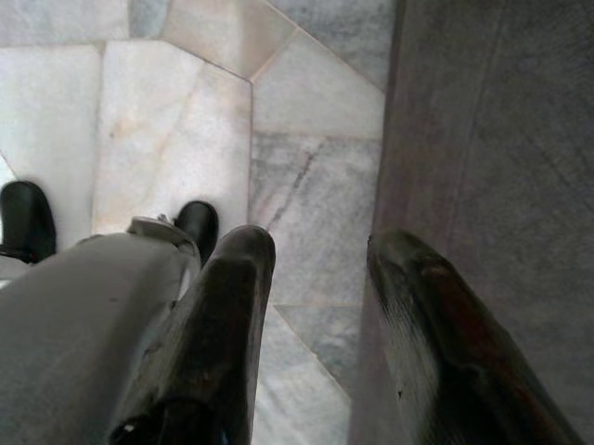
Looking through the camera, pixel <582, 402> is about 8.3 in away.
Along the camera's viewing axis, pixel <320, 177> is 25.0 in out.
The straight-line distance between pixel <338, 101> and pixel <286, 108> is 3.4 in.
